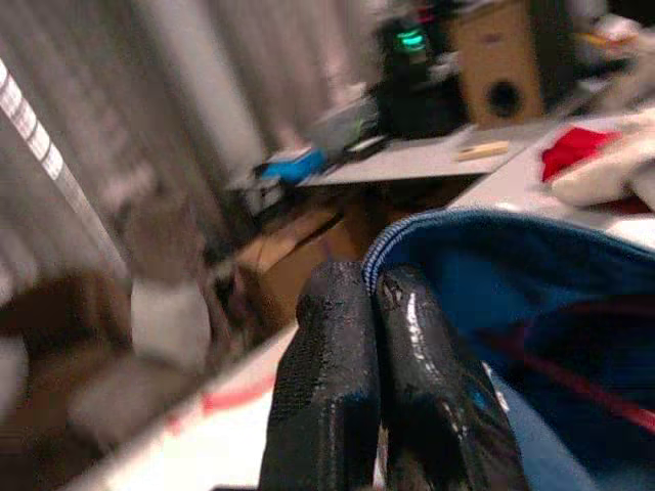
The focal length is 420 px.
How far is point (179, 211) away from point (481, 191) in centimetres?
74.1

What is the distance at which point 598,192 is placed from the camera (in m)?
0.587

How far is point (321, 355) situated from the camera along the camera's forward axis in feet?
0.205

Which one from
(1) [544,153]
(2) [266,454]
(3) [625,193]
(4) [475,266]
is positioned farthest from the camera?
(1) [544,153]

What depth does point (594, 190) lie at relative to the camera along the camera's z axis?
0.592 meters

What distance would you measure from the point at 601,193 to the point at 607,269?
22.35 inches

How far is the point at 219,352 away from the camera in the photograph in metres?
1.097

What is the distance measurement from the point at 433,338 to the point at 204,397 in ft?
1.885

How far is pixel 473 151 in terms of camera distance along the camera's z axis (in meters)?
0.993

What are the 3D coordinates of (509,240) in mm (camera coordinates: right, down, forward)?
(50, -1, 114)

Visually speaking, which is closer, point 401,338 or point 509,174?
point 401,338

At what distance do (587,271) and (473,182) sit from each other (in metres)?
0.868

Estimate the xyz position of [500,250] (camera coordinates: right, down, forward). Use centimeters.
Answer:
(4.8, 0.1, 11.6)

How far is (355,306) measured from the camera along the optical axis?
72 mm

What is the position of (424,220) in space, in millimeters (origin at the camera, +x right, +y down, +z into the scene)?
(23, -6, 101)

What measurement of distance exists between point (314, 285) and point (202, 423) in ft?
1.661

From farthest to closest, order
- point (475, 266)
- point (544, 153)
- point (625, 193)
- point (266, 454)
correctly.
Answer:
point (544, 153), point (625, 193), point (475, 266), point (266, 454)

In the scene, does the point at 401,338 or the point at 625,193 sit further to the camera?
the point at 625,193

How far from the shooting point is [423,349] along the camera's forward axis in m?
0.064

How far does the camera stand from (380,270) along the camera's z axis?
0.088 metres

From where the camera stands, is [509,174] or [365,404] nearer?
[365,404]

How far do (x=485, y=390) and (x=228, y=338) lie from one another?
1118 mm

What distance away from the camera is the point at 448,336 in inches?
2.63
